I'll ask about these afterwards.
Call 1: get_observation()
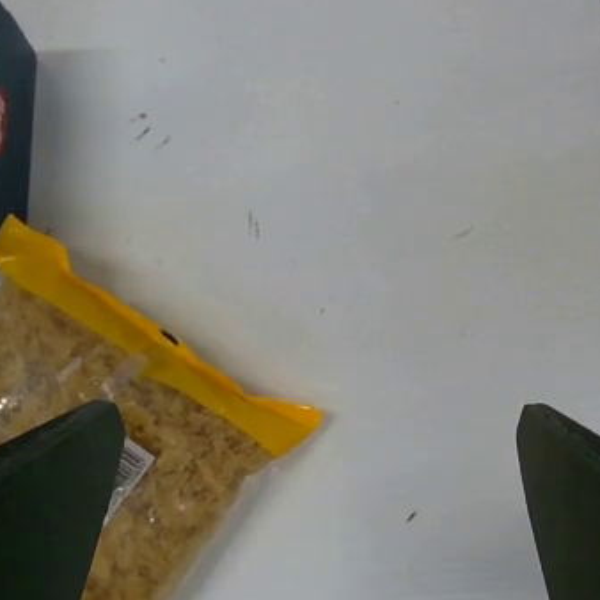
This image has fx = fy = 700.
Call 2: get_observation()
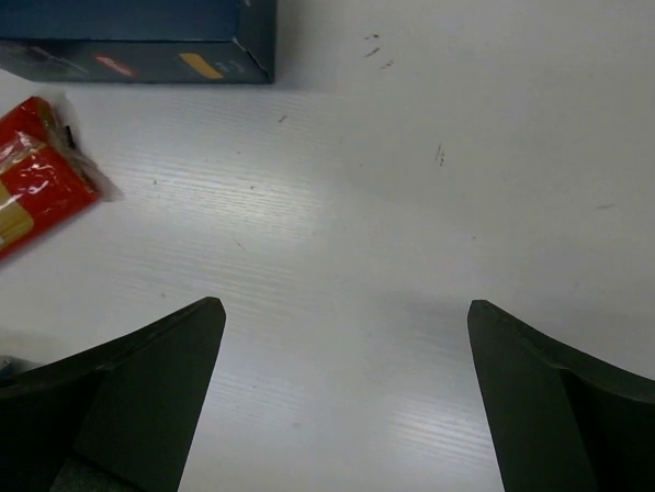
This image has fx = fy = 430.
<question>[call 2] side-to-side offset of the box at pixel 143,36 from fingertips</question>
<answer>Roughly 11.9 cm to the left for the box at pixel 143,36.</answer>
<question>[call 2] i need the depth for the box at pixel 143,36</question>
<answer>It's roughly 24.2 cm from the lens.</answer>
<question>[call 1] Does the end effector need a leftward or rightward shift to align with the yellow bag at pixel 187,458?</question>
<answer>Hmm, left.</answer>
